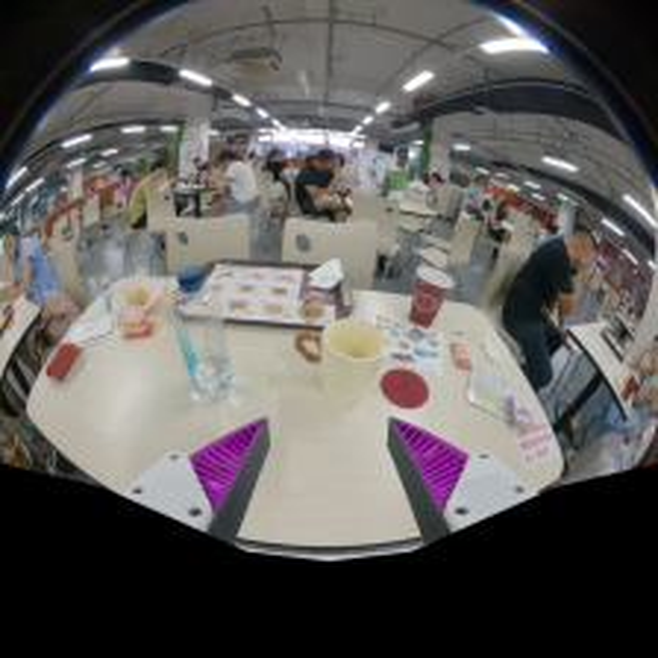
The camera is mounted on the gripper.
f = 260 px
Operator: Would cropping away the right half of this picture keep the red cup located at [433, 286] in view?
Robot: No
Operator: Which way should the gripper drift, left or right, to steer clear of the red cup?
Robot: Left
